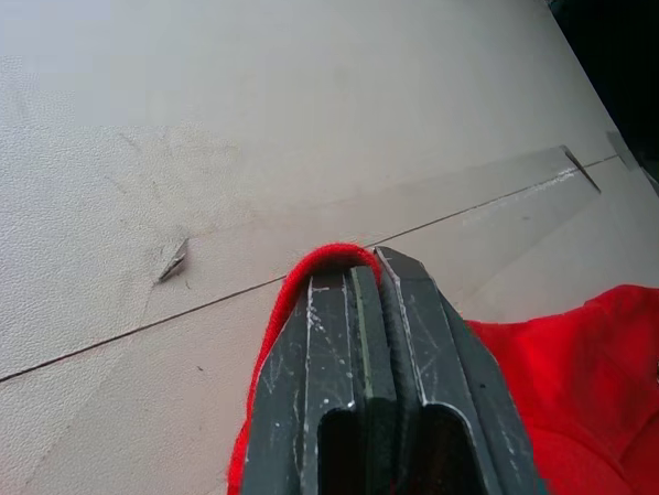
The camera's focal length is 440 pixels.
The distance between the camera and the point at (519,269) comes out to 25 cm.
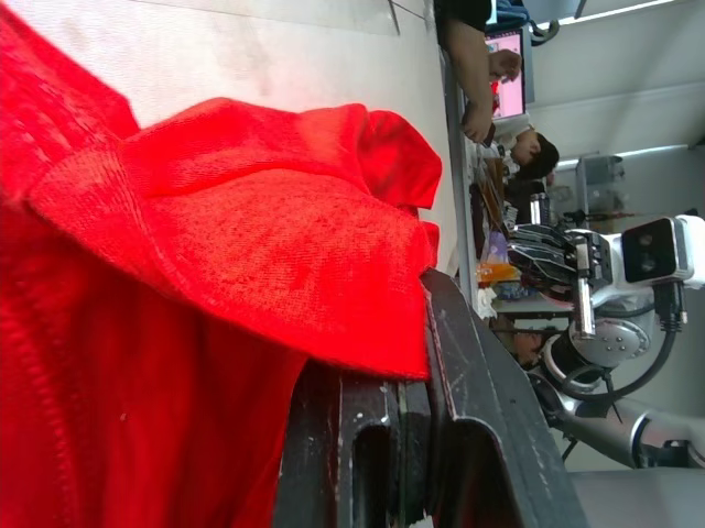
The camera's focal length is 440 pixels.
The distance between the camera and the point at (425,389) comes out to 6 cm.
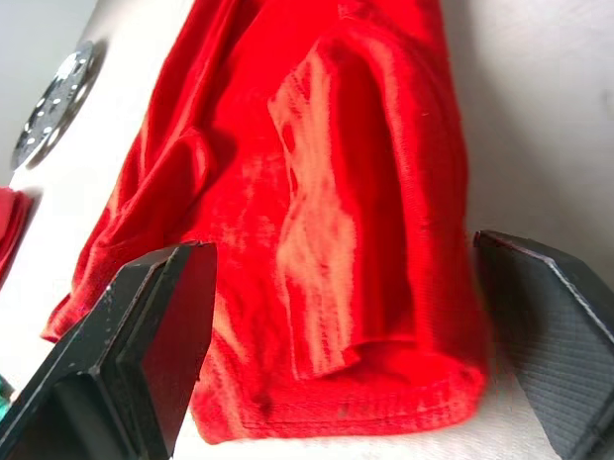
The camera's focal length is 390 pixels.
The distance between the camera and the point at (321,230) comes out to 11 cm.
